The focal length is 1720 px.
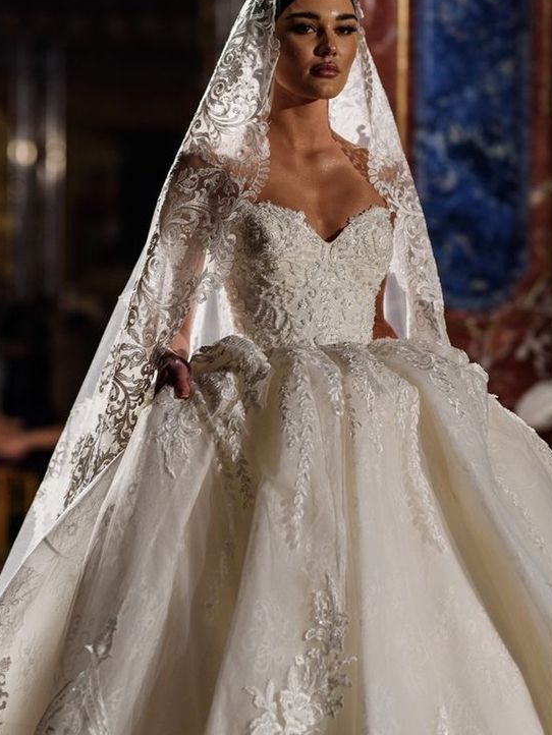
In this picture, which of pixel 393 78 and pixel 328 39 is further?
pixel 393 78

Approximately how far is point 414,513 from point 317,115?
0.97 metres

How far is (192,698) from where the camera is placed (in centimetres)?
312

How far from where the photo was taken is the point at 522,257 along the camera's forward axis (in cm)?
574

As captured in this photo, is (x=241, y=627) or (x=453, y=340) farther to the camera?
(x=453, y=340)

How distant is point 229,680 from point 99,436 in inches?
29.5

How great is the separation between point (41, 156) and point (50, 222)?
1.95ft

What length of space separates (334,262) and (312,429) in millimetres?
520

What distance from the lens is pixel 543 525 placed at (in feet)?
11.3

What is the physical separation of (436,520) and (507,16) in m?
2.81

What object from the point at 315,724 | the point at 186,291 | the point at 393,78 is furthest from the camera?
the point at 393,78

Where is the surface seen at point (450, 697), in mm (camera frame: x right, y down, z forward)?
(315, 596, 3113)

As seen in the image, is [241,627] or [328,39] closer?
[241,627]

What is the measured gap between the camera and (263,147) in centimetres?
367

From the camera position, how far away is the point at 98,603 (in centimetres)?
319

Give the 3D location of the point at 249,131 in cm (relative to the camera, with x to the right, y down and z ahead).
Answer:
(-6, -50, 367)

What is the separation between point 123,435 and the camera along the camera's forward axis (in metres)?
3.53

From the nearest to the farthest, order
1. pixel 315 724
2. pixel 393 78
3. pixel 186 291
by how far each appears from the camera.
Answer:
pixel 315 724
pixel 186 291
pixel 393 78

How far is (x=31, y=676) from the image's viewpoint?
3.35 meters

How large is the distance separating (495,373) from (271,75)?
7.44 ft

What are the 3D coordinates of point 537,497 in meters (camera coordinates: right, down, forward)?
(0.53, 0.27, 3.51)

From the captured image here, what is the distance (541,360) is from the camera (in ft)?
19.1

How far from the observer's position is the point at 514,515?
3.42m
